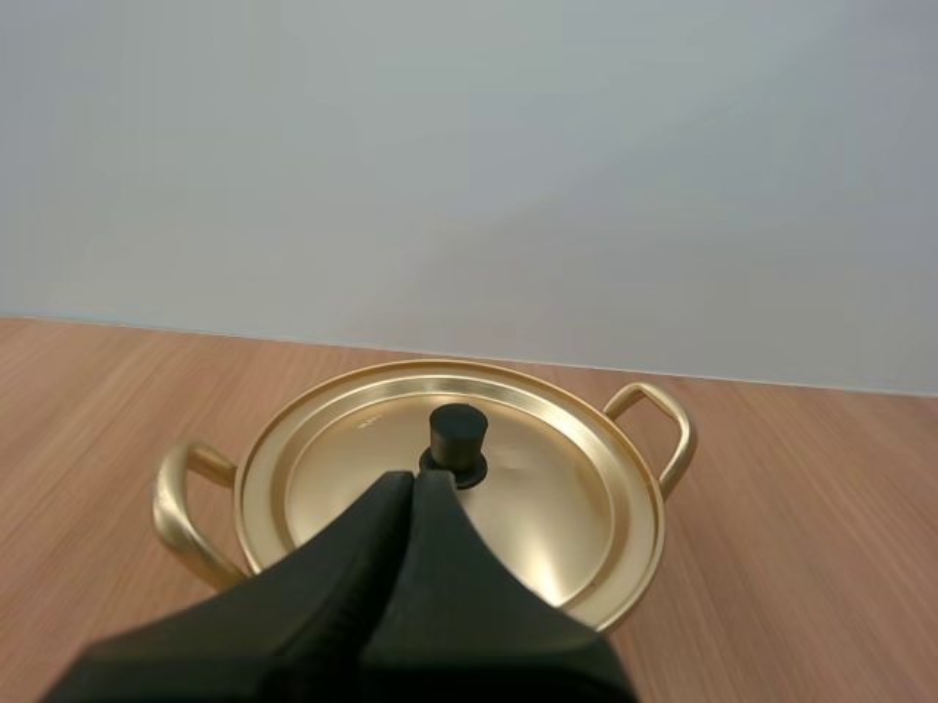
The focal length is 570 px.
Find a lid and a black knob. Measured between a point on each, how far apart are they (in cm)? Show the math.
Lid: pixel (564, 501), depth ≈ 23.2 cm
Black knob: pixel (458, 423), depth ≈ 21.5 cm
Offset in the image plane ≈ 5.5 cm
Depth offset = 23.2 - 21.5 = 1.7 cm
Total distance = √(offset in the image plane² + depth offset²) = √(5.5² + 1.7²) = 5.8 cm
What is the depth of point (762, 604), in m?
0.275
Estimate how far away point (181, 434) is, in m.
0.330
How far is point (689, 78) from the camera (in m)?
0.345
